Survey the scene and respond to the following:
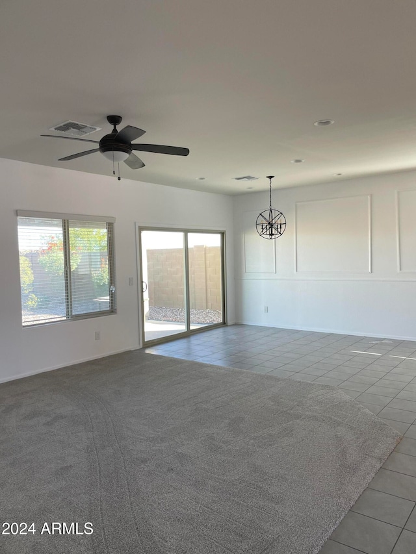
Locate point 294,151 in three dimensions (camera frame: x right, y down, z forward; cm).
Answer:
(101, -147, 477)

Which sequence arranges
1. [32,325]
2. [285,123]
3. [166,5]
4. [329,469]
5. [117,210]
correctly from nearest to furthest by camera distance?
[166,5] → [329,469] → [285,123] → [32,325] → [117,210]

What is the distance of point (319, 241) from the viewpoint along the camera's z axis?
722 cm

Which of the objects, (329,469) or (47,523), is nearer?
(47,523)

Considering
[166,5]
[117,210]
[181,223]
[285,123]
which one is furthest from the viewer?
[181,223]

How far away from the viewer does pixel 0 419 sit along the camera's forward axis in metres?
3.63

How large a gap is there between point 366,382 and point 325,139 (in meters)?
2.64

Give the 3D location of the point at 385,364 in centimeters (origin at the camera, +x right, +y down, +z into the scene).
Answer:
(221, 109, 507)

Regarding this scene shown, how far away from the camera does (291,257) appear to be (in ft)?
24.9

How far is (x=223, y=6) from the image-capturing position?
6.50 feet

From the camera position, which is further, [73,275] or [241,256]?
[241,256]

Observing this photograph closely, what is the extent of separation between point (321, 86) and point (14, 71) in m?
2.07

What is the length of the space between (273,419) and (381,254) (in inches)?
163

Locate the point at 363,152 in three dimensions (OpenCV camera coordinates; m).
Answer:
(1.89, -1.51, 4.95)

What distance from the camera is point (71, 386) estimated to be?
4523 millimetres

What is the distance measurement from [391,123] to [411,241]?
2.95 metres

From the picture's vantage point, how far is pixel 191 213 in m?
7.38

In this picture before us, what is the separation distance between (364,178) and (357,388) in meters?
3.83

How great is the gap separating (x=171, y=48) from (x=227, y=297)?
6.23 meters

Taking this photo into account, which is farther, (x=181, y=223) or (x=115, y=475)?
(x=181, y=223)

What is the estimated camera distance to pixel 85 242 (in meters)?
5.64

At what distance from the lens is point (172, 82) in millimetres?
2811

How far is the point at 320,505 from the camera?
89.5 inches
